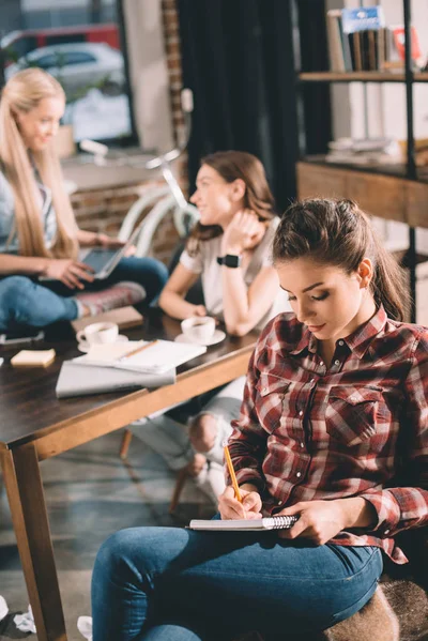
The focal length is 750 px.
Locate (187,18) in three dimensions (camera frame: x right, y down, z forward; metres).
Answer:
(-0.14, -1.60, 4.01)

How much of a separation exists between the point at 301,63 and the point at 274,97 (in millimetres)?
267

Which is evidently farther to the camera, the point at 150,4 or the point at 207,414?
the point at 150,4

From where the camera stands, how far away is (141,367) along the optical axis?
1725 mm

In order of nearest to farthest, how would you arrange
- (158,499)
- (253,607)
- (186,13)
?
(253,607), (158,499), (186,13)

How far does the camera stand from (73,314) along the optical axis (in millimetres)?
2213

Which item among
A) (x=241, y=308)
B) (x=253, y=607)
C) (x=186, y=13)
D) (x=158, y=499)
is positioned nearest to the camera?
(x=253, y=607)

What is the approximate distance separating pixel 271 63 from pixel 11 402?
103 inches

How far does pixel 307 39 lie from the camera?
3497 millimetres

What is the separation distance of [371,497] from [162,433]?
1.11m

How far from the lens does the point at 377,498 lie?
4.06 ft

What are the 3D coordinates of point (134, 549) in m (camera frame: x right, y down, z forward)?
(-0.13, 0.37, 1.22)

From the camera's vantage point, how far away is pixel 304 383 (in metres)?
1.37

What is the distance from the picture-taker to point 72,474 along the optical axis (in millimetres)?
2683

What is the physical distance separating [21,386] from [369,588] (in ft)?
3.00

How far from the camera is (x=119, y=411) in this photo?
1640 mm

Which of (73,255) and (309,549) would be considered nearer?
(309,549)

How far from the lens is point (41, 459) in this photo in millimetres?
1572

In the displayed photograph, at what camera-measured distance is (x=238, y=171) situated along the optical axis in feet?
6.98

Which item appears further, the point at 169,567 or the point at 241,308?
the point at 241,308

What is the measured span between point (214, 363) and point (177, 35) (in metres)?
2.94

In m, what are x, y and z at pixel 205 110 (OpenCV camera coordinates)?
(-0.04, -1.13, 4.07)

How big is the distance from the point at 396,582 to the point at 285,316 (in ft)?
1.71
